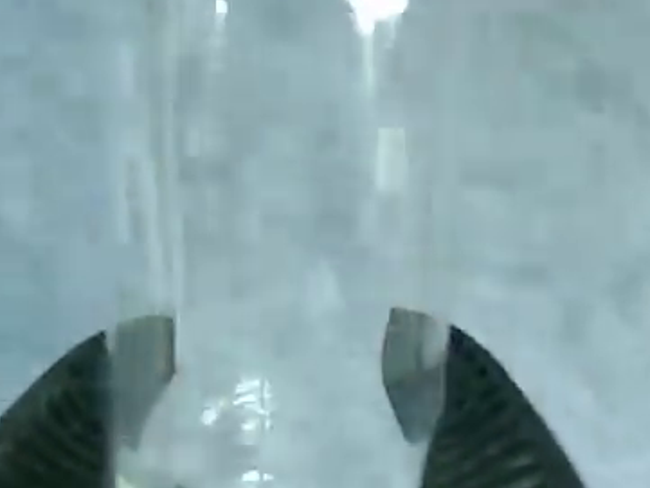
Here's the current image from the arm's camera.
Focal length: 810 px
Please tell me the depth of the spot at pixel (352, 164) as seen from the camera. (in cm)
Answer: 20.2cm
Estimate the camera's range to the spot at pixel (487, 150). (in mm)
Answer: 218mm
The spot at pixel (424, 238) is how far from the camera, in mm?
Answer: 228mm
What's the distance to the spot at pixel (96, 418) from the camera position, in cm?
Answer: 10.0cm
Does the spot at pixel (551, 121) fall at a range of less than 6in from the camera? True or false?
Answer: False
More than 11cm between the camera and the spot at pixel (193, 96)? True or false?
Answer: True
